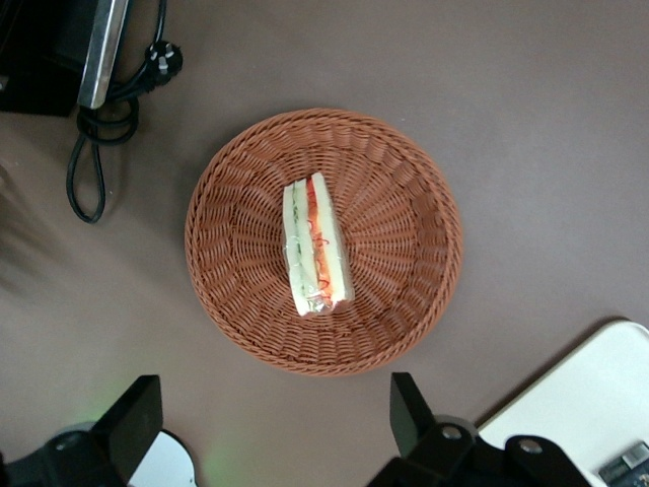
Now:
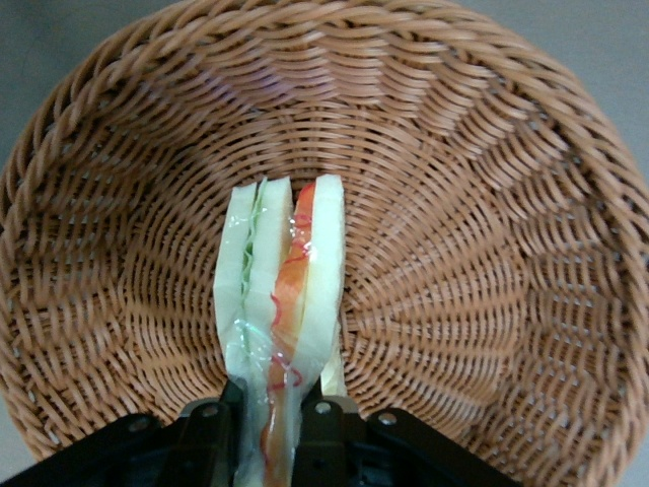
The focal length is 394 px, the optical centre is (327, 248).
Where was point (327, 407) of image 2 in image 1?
on the gripper
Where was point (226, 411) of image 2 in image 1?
on the gripper
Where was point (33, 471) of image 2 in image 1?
on the gripper
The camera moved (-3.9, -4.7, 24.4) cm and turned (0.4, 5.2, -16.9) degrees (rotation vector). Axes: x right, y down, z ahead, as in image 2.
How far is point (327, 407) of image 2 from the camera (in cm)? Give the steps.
Match in image 1: it moves with the camera, so can't triangulate
Estimated depth ≈ 11.6 cm
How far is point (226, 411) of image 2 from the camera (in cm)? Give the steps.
Match in image 1: it moves with the camera, so can't triangulate
Estimated depth ≈ 11.5 cm
